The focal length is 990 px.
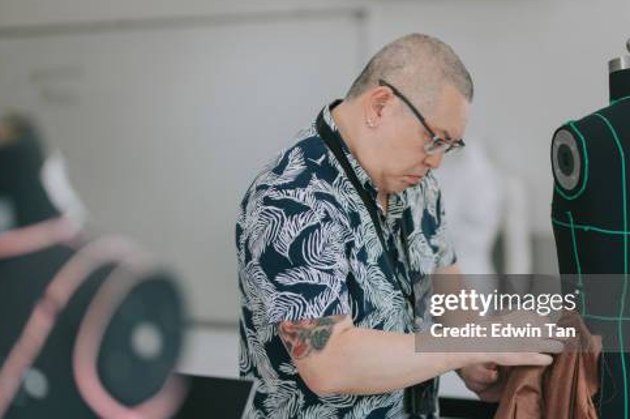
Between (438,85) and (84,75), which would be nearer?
(438,85)

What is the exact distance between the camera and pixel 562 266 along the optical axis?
203cm

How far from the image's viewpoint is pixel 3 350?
0.99m

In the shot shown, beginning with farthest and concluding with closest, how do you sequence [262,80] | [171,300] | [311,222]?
1. [262,80]
2. [311,222]
3. [171,300]

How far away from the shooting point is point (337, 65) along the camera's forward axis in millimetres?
5167

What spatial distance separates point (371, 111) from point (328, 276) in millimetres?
382

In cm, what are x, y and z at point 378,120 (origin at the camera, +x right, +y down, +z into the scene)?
(13, -18, 206)

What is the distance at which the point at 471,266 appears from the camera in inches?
178

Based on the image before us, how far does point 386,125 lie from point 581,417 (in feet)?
2.29

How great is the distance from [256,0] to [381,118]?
137 inches

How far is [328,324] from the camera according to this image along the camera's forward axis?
184 cm

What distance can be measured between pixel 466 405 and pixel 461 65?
0.89 metres

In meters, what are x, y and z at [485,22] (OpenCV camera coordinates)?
(0.82, -0.90, 4.79)

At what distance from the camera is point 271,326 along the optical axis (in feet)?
6.70

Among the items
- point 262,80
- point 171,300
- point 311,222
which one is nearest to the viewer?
point 171,300

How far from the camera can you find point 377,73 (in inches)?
81.0

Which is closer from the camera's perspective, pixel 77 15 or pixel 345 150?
pixel 345 150

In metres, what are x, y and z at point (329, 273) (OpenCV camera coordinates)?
(0.03, 0.12, 1.89)

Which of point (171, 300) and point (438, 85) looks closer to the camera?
point (171, 300)

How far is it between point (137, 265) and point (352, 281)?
3.44ft

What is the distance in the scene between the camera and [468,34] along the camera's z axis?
4.82 metres

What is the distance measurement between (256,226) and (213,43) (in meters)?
3.73

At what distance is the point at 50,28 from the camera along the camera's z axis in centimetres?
603
